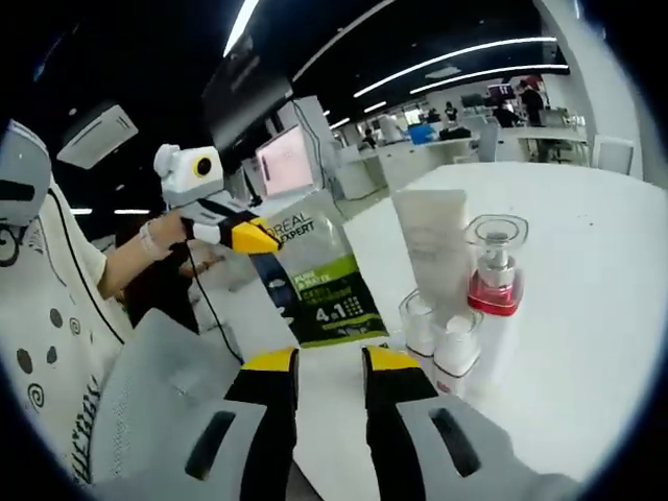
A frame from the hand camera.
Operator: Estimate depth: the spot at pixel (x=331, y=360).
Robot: It's about 26.7 cm away.
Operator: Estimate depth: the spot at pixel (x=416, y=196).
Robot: It's about 13.4 cm away.
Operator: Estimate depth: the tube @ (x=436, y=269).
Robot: It's about 14.4 cm away.
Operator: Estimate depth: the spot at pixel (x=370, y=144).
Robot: It's about 400.1 cm away.
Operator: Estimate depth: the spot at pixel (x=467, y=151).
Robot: It's about 209.4 cm away.
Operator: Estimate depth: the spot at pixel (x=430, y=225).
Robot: It's about 13.4 cm away.
